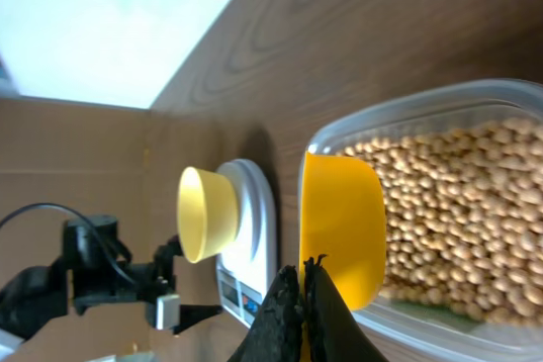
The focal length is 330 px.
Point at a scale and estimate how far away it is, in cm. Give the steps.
Location: (246, 263)
Endpoints: (246, 160), (246, 325)
Apparent size = 325 - 160 = 165 px
True size: about 21.9 cm
Depth = focal length * true size / apparent size = 330 * 21.9 / 165 = 43.8 cm
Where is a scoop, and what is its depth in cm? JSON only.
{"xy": [342, 199], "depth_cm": 11.6}
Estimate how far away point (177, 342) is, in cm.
78.3
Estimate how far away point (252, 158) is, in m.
0.454
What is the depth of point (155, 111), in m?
1.023
